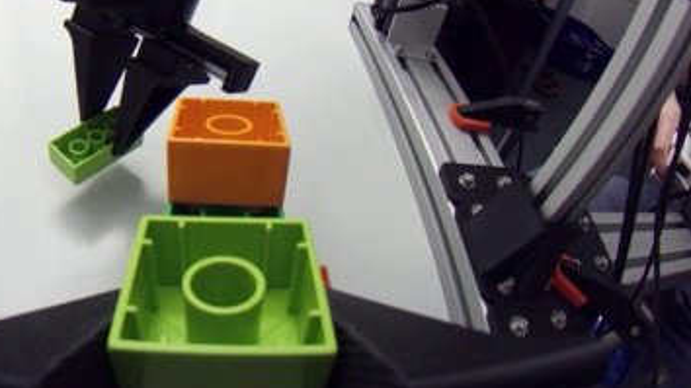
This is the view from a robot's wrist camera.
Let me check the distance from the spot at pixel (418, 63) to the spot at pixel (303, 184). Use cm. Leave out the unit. 20
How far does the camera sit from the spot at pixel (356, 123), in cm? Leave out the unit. 41
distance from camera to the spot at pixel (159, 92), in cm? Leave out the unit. 24
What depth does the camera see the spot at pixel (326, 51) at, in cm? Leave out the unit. 49
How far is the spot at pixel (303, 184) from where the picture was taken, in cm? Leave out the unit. 35
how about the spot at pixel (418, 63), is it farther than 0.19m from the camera Yes
